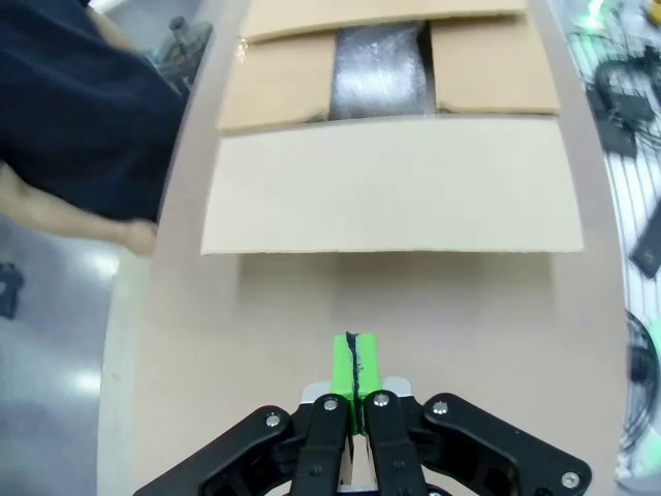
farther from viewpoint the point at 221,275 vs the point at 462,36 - the point at 221,275
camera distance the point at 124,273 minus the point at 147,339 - 117.7 centimeters
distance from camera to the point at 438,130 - 31.3 centimeters
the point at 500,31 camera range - 32.7 centimeters
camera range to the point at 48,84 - 39.4 centimeters
